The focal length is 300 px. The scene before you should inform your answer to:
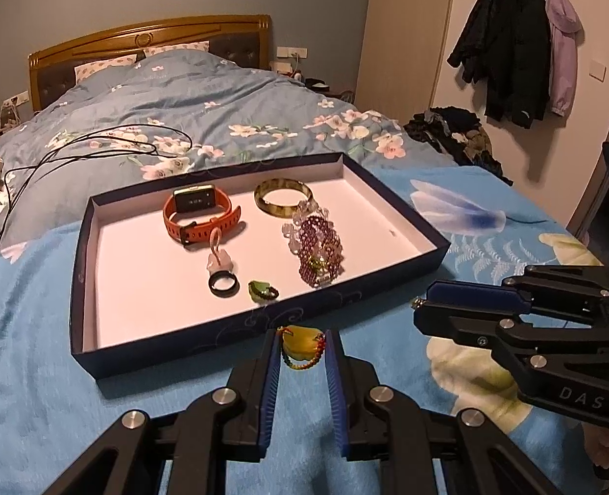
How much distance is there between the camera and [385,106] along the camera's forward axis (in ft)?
7.246

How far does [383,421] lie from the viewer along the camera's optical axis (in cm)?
7.1

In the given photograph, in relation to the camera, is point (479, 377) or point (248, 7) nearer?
point (479, 377)

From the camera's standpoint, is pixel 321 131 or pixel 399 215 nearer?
pixel 399 215

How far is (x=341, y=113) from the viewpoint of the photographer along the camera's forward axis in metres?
0.933

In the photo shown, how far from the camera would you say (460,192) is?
0.406 meters

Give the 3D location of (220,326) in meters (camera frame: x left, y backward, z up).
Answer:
(0.050, -0.169, -0.046)

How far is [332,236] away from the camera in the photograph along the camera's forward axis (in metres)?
0.265

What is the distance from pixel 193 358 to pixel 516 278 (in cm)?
20.3

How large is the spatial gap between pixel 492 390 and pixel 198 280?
0.782 feet

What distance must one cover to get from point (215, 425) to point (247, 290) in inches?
6.26

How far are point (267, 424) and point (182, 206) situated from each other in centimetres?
25.0

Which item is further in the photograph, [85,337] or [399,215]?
[399,215]

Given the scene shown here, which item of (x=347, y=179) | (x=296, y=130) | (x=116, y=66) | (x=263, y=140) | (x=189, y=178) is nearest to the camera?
(x=189, y=178)

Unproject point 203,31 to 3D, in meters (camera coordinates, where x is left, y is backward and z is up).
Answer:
(0.697, -1.629, 1.528)

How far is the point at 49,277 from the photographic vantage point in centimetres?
20.1

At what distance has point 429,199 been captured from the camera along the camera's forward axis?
0.371 m

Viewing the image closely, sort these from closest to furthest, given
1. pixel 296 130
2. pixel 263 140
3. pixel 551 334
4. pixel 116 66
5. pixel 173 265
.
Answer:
pixel 551 334, pixel 173 265, pixel 263 140, pixel 296 130, pixel 116 66

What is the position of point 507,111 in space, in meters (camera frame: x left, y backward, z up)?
(-1.014, -1.143, 0.692)

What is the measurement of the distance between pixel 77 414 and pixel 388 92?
2.541m

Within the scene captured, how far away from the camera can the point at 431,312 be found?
0.140 metres

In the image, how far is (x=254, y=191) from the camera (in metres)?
0.328

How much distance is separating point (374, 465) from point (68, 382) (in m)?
0.199
